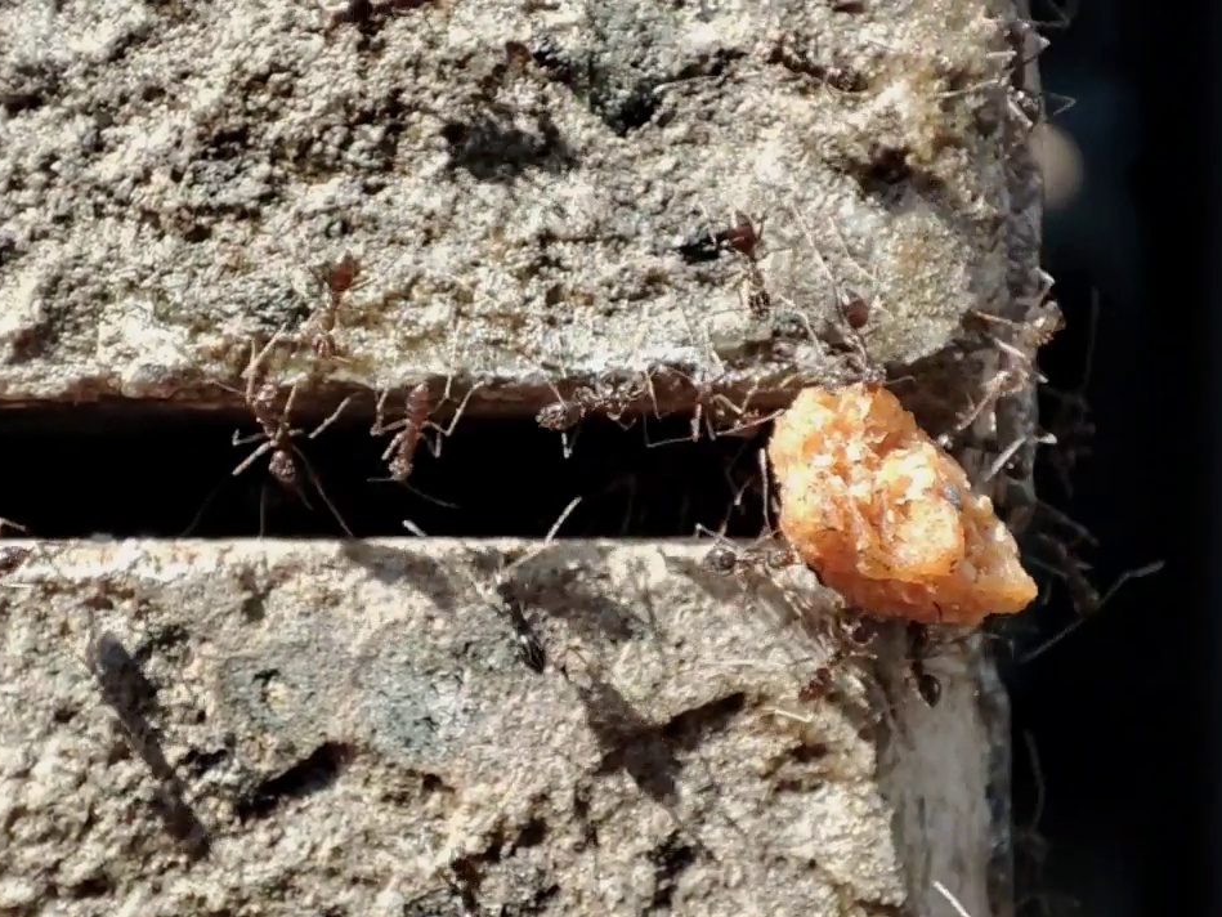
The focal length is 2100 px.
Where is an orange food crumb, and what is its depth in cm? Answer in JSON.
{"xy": [890, 510], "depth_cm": 9.5}
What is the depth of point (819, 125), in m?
0.098
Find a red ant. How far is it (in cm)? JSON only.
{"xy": [281, 434], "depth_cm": 10.0}
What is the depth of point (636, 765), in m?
0.098
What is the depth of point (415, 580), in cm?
9.9
